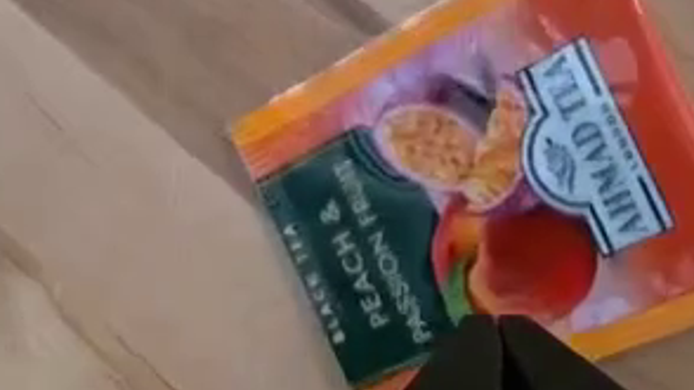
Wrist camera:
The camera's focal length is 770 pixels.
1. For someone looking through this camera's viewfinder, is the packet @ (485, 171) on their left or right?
right
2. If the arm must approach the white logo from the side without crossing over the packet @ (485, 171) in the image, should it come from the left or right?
right
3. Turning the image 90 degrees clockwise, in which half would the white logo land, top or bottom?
bottom
